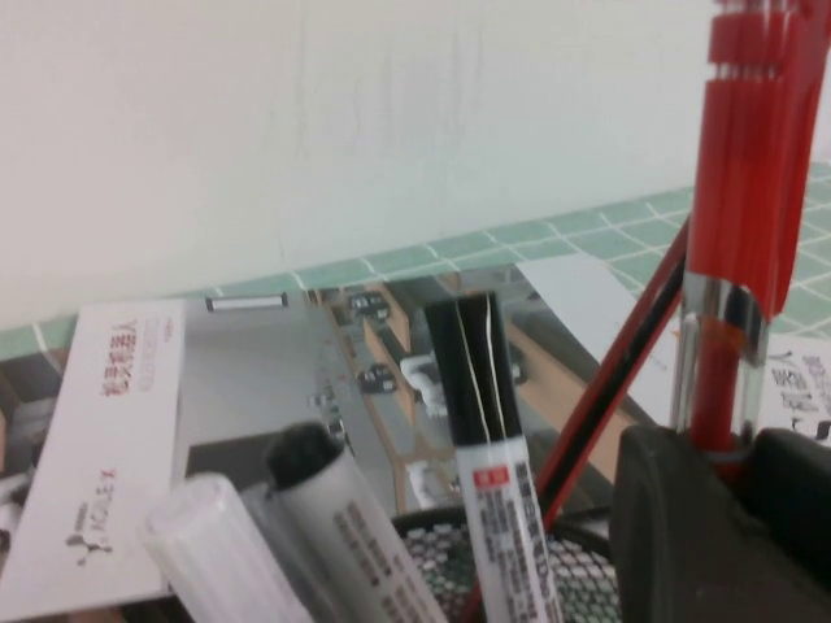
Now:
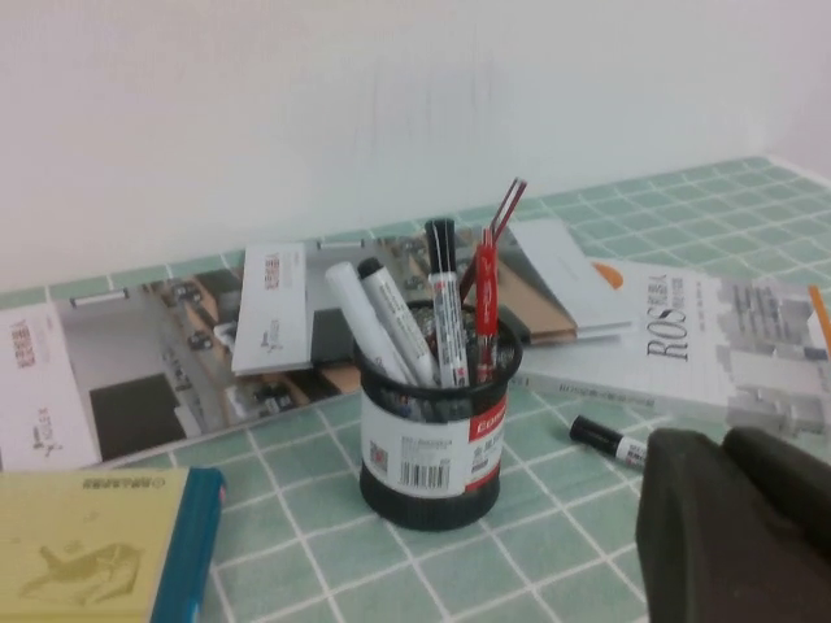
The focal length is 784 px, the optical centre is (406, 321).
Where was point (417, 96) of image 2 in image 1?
[369, 58]
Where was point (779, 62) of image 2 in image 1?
out of view
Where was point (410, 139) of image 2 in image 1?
[359, 129]
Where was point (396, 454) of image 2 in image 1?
out of view
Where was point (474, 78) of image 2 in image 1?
[459, 33]
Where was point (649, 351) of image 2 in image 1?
hidden
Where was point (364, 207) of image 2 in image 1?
[285, 238]
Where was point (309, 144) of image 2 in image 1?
[188, 135]
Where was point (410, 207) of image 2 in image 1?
[359, 237]
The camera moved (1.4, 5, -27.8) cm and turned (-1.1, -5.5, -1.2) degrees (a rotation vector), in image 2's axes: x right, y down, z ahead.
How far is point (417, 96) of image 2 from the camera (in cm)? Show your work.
Match in image 1: (369, 58)
Lens distortion: small
With the camera's turn undone = (369, 58) rotated by (1.1, 5.5, 1.2) degrees = (450, 41)
Parallax in y = 41 - 96 = -55 px
Pixels from centre = 41 - 321 = -280 px
Depth = (focal length · move down - pixels from centre · move ahead) / parallax = (784 · 5 - (-280) · (-27.8)) / (-55) = (3920 - 7784) / (-55) = -3864 / (-55) = 70.3 cm
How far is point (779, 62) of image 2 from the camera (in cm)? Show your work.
Match in image 1: out of view, so can't triangulate
Estimated depth ≈ 87.3 cm
